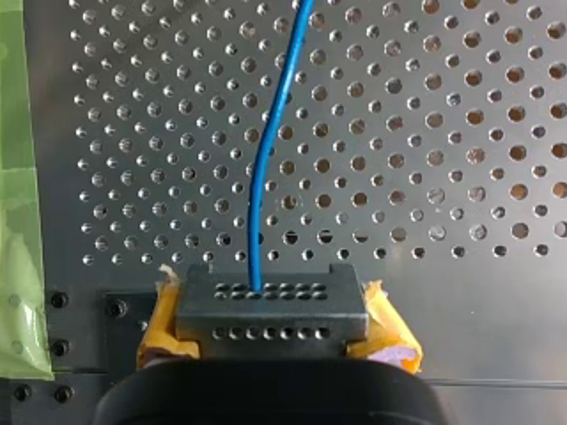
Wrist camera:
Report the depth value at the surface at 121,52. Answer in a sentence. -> The surface at 121,52 appears at a camera distance of 32.5 centimeters.
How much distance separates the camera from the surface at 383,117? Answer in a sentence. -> Relative to the camera, the surface at 383,117 sits at a depth of 29.4 centimeters.
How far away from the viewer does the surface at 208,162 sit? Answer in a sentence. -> The range from the camera to the surface at 208,162 is 31.4 centimeters.
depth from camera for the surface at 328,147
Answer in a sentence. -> Relative to the camera, the surface at 328,147 sits at a depth of 30.0 centimeters.
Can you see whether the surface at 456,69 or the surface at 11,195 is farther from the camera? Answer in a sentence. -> Depth comparison of the surface at 456,69 and the surface at 11,195: the farther is the surface at 11,195.
